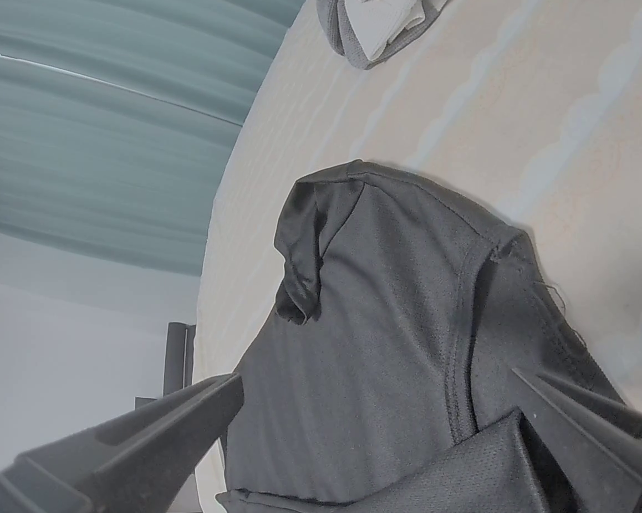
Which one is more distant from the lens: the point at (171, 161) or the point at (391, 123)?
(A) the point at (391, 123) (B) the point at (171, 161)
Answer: (B)
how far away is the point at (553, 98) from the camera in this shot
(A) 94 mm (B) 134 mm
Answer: (A)
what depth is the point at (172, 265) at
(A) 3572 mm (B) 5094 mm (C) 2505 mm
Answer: (C)
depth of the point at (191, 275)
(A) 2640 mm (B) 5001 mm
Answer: (A)
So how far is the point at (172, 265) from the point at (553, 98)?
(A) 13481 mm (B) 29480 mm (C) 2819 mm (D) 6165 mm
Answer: (C)
